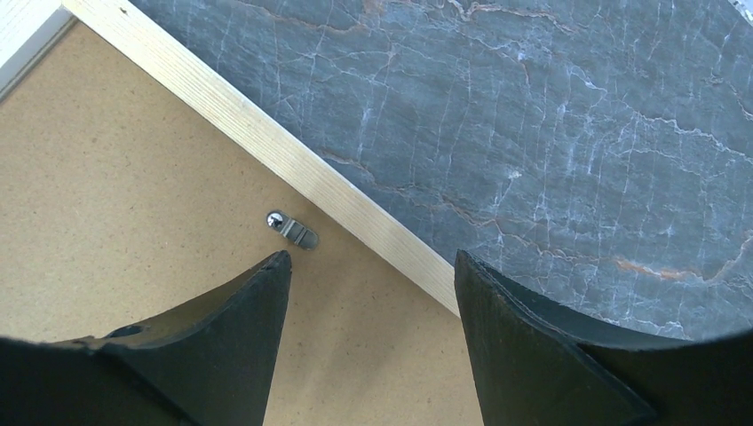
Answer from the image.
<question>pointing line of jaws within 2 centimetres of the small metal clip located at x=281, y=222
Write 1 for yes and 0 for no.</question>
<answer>0</answer>
